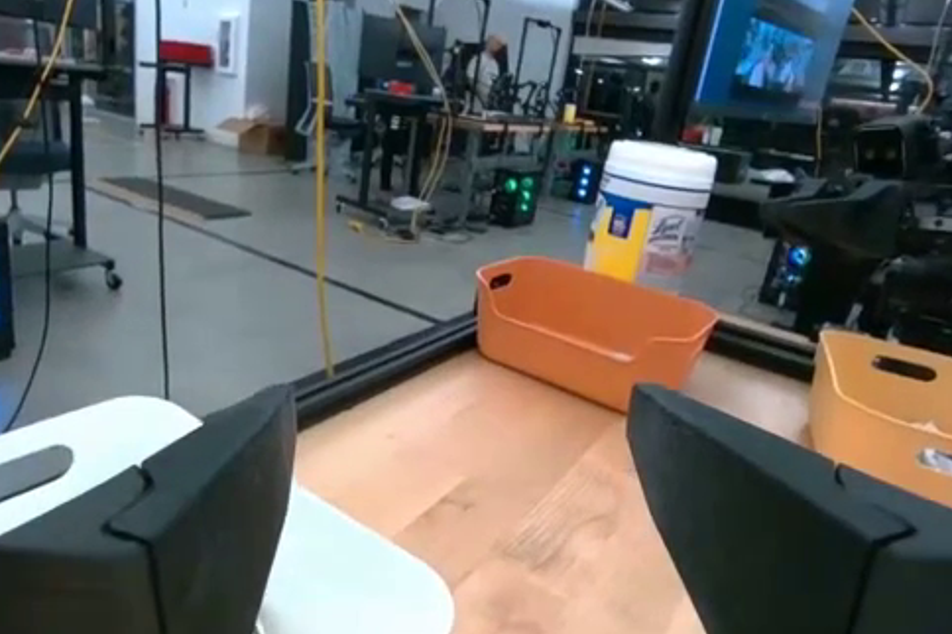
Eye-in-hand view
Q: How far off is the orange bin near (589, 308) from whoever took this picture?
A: 66.2 centimeters from the camera.
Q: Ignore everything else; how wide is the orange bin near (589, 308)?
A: Maybe 18.7 centimeters.
